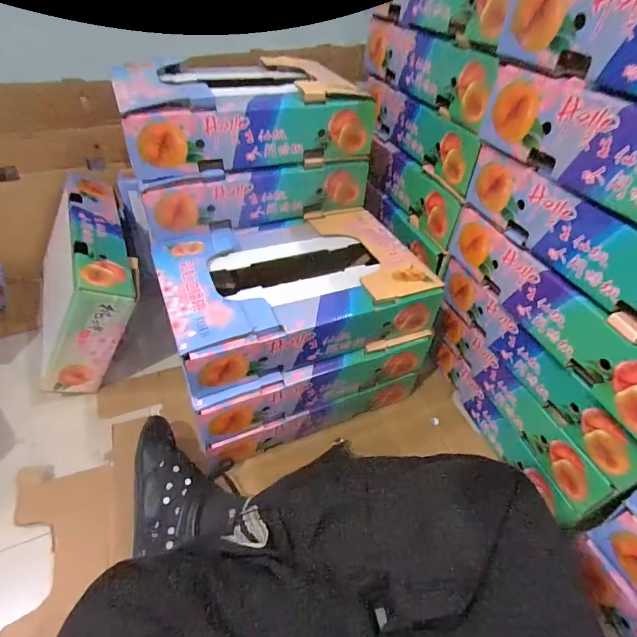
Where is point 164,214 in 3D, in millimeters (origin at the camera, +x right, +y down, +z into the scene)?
(-245, -165, 627)

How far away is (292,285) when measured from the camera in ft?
1.923

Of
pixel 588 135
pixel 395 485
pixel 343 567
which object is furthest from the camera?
pixel 395 485

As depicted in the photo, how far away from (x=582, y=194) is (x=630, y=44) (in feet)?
0.446

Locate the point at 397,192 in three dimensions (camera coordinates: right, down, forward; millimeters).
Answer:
(162, -260, 810)

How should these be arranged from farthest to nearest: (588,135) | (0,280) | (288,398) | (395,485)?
1. (0,280)
2. (288,398)
3. (395,485)
4. (588,135)

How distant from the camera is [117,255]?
0.712 meters

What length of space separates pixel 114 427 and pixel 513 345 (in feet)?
2.290

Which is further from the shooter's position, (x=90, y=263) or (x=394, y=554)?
(x=90, y=263)

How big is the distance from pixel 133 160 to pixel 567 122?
556mm

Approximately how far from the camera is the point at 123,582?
1.356 feet

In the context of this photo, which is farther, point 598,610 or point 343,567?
point 598,610

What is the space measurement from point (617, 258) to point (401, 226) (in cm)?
44.4

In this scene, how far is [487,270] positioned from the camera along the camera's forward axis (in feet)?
1.988

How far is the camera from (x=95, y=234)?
72.5 centimetres

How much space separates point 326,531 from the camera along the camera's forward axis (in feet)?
1.677

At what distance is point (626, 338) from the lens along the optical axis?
1.398ft

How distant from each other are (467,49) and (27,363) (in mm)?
964

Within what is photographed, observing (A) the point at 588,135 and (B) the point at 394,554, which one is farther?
(B) the point at 394,554

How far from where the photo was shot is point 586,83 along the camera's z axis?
40.1cm

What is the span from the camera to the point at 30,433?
29.88 inches

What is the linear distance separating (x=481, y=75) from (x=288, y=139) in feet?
0.959

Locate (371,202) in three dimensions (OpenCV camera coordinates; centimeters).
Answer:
(11.7, -25.6, 87.0)
